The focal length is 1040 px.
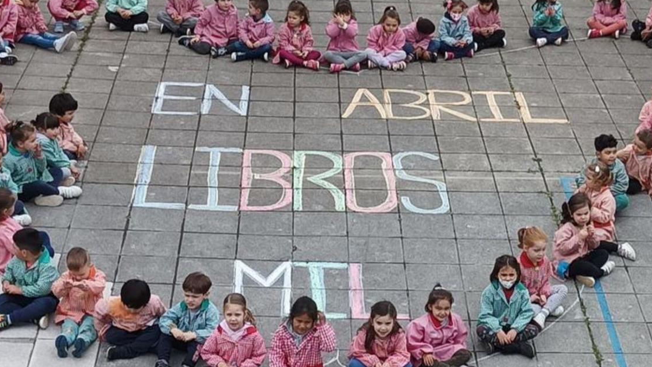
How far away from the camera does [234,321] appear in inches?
303

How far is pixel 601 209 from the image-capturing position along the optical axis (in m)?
9.51

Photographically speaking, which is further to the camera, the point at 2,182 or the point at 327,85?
the point at 327,85

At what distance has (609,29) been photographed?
45.3 feet

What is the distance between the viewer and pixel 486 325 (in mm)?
8328

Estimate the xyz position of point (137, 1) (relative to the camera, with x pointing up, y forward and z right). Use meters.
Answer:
(2.36, 13.43, -2.45)

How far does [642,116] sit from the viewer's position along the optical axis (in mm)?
11199

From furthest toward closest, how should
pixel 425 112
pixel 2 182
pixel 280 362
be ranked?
pixel 425 112, pixel 2 182, pixel 280 362

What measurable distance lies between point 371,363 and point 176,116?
186 inches

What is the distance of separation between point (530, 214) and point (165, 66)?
5.01 m

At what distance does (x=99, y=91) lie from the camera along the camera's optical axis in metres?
12.0

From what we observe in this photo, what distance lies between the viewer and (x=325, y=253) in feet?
30.8

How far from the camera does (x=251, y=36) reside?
1283 centimetres

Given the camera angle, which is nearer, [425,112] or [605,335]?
[605,335]

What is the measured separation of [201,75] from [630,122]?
5.03 meters

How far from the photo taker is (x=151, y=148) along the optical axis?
10913 millimetres

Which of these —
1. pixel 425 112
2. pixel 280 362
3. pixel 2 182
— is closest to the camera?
pixel 280 362

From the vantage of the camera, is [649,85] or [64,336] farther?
[649,85]

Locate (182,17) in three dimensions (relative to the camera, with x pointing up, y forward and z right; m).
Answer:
(2.14, 13.32, -1.85)

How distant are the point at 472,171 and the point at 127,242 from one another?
365cm

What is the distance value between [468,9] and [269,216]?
584 cm

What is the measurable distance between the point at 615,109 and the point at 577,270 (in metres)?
3.59

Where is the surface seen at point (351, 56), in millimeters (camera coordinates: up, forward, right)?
(1561, 12764, 311)
